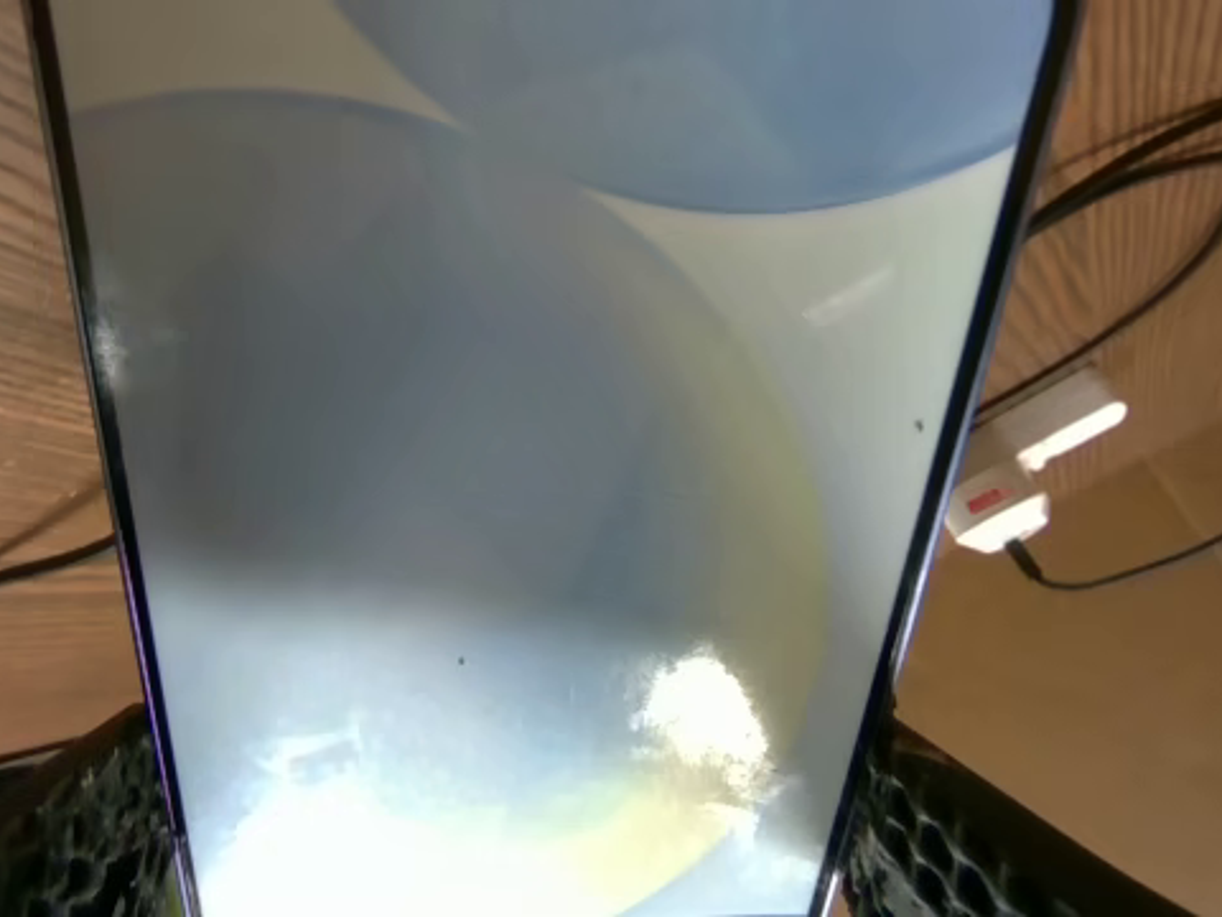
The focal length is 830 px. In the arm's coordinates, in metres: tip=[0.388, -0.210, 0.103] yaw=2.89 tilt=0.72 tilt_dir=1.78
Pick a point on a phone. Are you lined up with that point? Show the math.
Phone: at (540, 263)
Where the gripper would land, going straight down: (516, 752)
Gap right in the picture ≈ 0.013 m
Gap up in the picture ≈ 0.046 m
Picture right, in the arm's axes = (cos(yaw), sin(yaw)) = (cos(2.89), sin(2.89)) = (-0.969, 0.249)
Picture up, in the arm's axes = (-sin(yaw), cos(yaw)) = (-0.249, -0.969)
Move = gap right × picture right + gap up × picture up = 0.013 × (-0.969, 0.249) + 0.046 × (-0.249, -0.969) = (-0.024, -0.041) m
Goal = tip + move = (0.388, -0.210) + (-0.024, -0.041) = (0.364, -0.251) m
Length of the move = √((-0.024)² + (-0.041)²) = 0.048 m
Lined up (within 0.02 m)? 0.048 ≥ 0.02, so no
